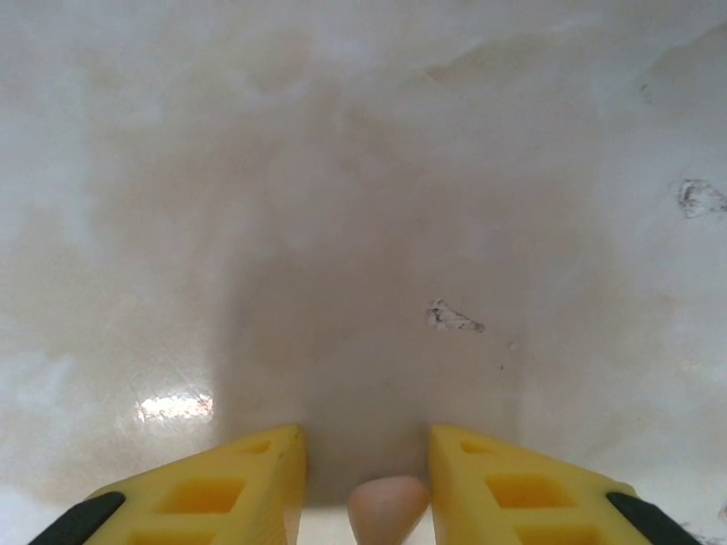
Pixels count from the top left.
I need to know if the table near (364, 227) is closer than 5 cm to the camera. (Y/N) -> N
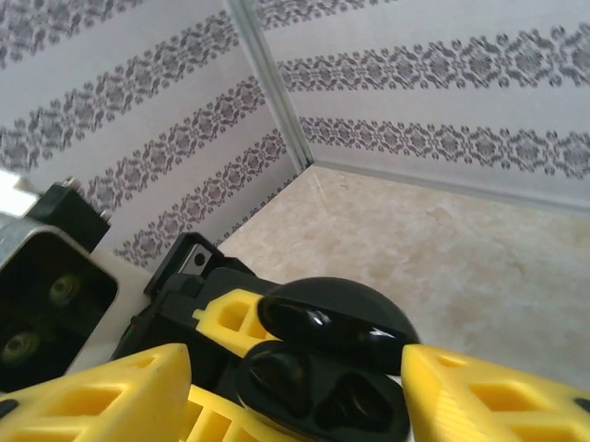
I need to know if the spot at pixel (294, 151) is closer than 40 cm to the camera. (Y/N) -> N
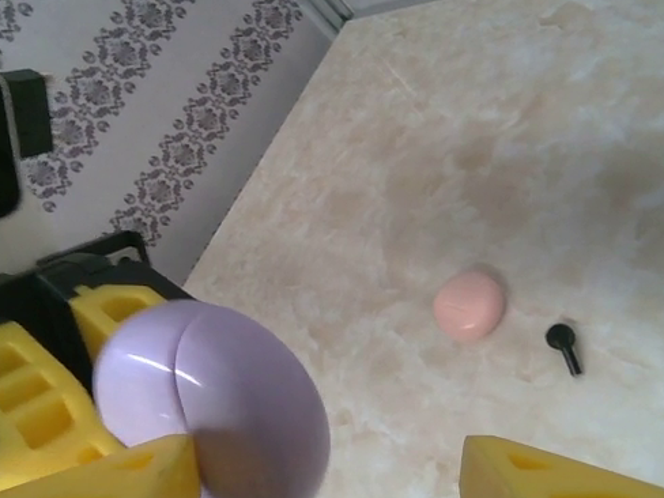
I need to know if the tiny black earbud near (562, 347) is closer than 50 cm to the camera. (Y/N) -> Y
